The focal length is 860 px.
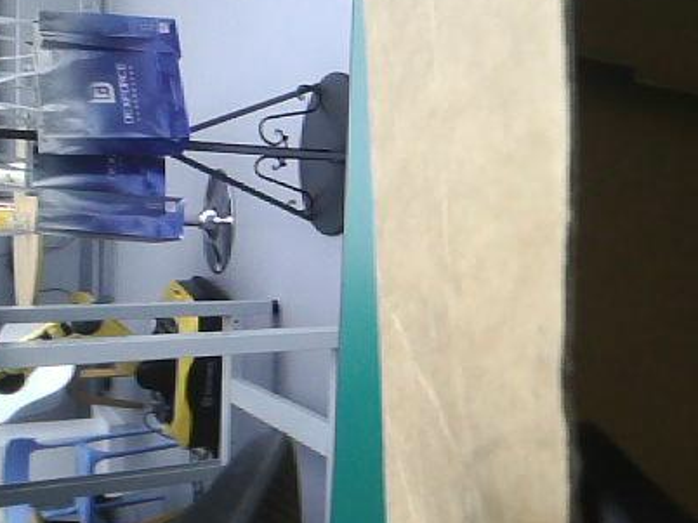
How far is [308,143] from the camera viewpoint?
274.9cm

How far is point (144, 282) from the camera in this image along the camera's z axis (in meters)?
4.565

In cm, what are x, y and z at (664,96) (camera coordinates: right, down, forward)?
(8.6, -4.5, 23.0)

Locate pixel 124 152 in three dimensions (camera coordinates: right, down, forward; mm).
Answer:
(-604, -296, 2384)

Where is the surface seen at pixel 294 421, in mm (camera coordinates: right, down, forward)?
(-168, 496, 2677)

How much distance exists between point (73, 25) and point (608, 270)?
89.33 inches

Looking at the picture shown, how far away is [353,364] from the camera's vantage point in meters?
0.609

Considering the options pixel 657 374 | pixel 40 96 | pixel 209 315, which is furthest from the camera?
pixel 209 315

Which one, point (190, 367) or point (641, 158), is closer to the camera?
point (641, 158)

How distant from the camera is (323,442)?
2503 millimetres

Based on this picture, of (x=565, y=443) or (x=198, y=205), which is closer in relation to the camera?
(x=565, y=443)

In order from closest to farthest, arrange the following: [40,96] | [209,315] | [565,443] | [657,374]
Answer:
[565,443]
[657,374]
[40,96]
[209,315]

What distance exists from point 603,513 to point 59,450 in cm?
472.7

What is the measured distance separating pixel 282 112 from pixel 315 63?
19.7 cm

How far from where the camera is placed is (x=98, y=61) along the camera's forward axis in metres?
2.294

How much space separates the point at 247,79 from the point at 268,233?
1.970 ft

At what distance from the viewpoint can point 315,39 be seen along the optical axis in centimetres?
275.6

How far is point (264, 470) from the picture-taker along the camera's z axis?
10.4 centimetres

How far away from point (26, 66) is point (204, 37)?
59.35 inches

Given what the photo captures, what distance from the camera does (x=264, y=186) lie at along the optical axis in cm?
305.5

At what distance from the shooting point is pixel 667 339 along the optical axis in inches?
9.00

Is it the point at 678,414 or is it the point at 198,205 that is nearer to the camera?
the point at 678,414

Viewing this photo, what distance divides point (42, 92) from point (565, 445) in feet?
7.651
